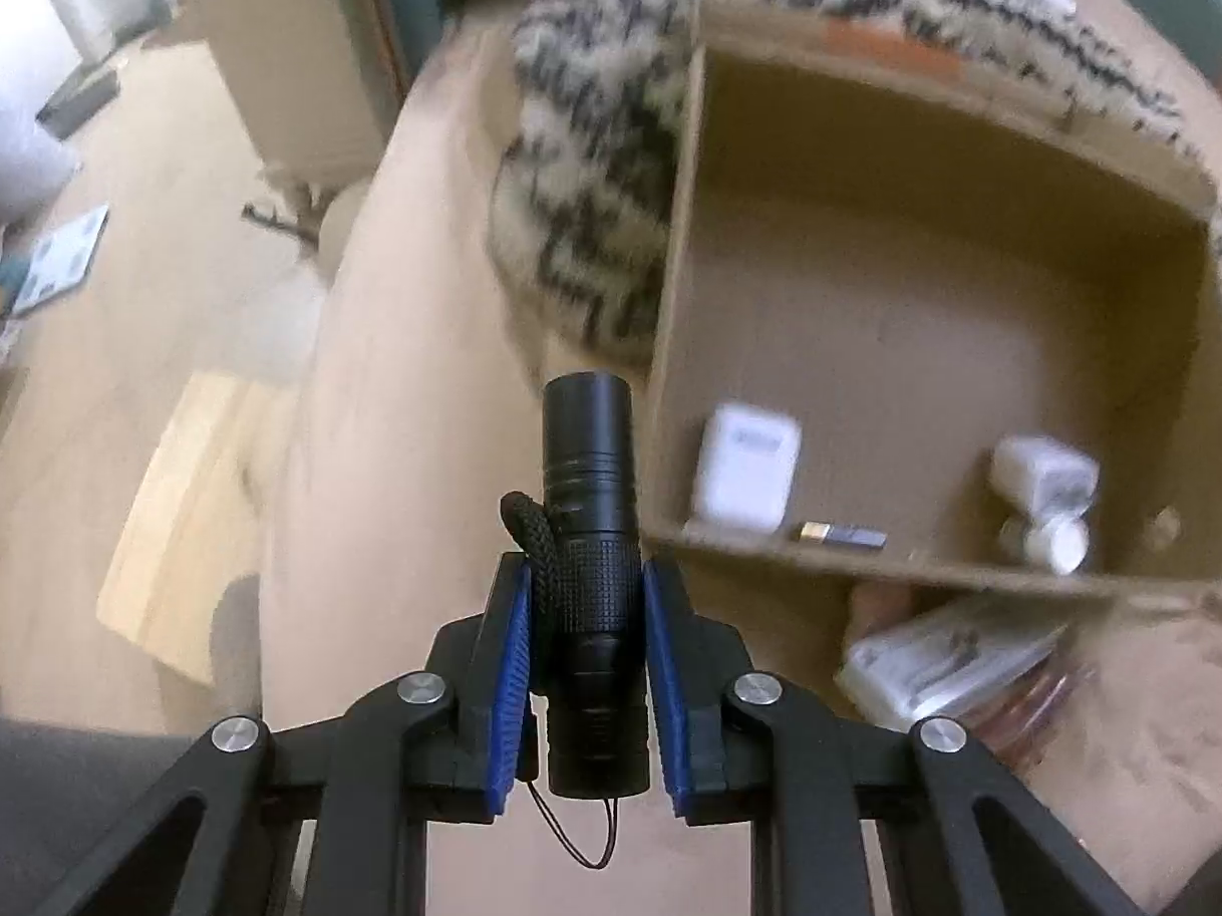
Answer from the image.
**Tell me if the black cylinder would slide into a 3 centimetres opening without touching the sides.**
yes

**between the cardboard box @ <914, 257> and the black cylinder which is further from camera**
the cardboard box

